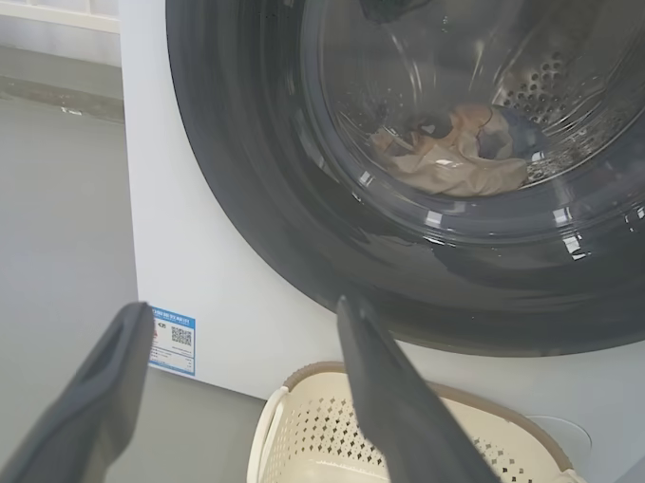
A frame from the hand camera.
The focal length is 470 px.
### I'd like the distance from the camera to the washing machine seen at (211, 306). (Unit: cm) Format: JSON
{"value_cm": 51.7}

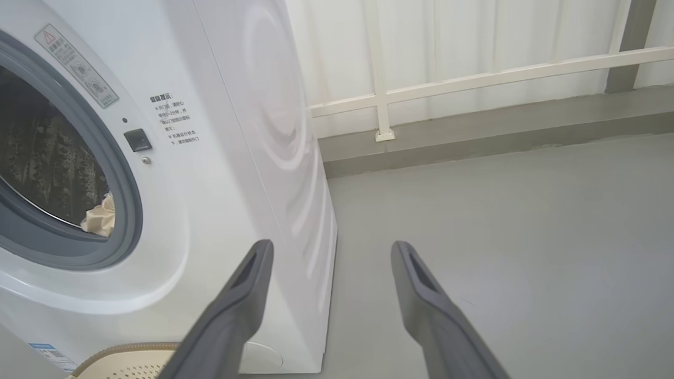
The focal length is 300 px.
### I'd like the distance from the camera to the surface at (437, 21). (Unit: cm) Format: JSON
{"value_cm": 112.9}

